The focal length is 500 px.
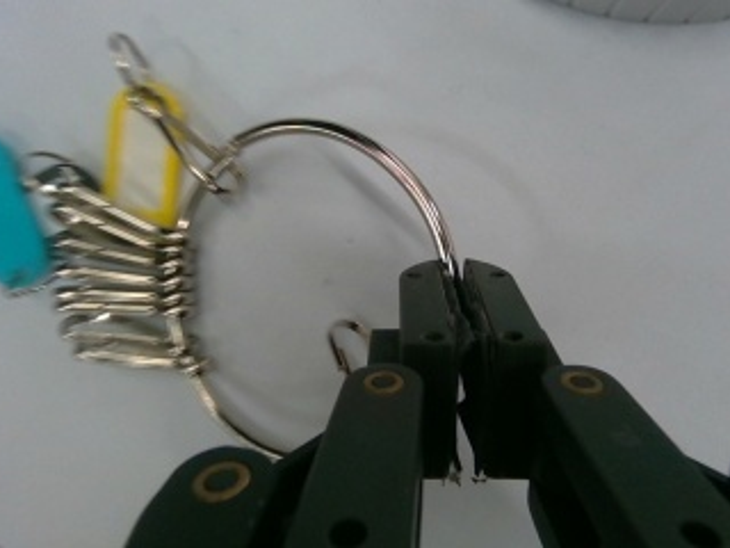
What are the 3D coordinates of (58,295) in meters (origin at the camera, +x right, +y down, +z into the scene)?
(-0.090, 0.006, 0.155)

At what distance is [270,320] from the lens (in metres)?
0.148

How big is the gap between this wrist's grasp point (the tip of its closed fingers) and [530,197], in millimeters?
43

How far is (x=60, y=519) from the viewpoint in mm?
167

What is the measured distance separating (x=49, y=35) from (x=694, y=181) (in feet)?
0.612

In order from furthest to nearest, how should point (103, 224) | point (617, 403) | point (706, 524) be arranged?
point (103, 224)
point (617, 403)
point (706, 524)

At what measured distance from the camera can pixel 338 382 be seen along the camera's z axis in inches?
5.75

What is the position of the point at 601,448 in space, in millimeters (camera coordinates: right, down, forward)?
(27, 20, 55)

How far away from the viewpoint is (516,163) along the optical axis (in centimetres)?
13.2

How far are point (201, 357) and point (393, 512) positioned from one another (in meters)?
0.115

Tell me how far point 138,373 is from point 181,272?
0.036 metres

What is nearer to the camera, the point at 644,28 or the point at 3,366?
the point at 644,28

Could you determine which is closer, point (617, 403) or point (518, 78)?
point (617, 403)

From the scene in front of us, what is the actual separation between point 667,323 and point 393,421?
103mm

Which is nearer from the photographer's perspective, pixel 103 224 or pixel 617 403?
pixel 617 403

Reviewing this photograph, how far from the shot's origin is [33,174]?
15.7cm

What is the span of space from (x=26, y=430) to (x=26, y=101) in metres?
0.101

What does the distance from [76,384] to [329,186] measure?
101 millimetres

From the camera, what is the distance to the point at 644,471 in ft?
0.167

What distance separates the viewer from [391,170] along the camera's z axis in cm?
13.5

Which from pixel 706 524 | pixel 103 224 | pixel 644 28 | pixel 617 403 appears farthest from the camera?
pixel 103 224

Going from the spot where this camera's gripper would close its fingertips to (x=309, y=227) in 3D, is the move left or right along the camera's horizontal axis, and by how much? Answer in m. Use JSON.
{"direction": "left", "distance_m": 0.035}

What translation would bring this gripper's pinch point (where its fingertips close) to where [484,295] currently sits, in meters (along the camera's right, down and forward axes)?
(0.003, -0.002, -0.021)

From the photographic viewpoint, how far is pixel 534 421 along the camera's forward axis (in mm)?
73

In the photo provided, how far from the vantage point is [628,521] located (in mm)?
45

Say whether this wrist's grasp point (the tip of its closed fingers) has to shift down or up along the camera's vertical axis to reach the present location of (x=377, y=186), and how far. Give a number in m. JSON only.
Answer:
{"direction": "up", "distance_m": 0.031}

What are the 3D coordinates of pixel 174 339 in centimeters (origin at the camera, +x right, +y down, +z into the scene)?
(-5.4, 1.9, 14.7)
